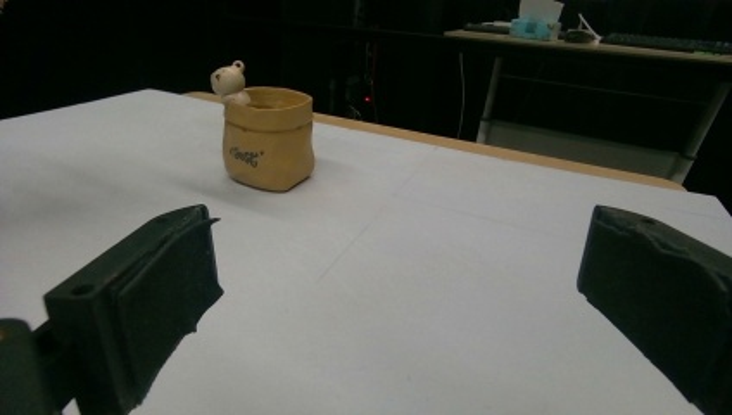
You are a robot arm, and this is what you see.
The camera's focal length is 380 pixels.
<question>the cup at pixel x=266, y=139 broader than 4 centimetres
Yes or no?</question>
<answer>Yes.</answer>
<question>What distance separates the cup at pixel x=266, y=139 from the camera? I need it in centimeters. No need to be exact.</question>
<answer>Maybe 31 centimetres.</answer>
